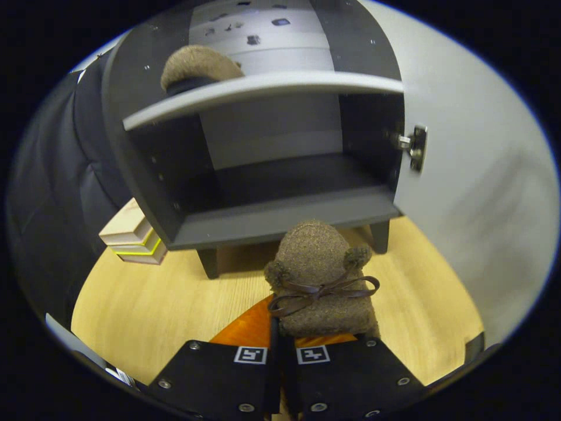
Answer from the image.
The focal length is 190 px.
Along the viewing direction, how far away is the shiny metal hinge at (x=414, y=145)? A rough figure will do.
about 15 cm
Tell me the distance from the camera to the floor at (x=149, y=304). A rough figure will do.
about 23 cm
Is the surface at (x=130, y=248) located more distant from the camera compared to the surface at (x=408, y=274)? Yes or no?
yes
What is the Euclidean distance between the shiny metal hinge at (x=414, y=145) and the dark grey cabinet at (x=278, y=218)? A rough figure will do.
about 18 cm
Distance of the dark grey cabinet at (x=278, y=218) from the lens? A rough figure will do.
about 23 cm
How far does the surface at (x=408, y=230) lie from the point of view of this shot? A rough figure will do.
about 30 cm
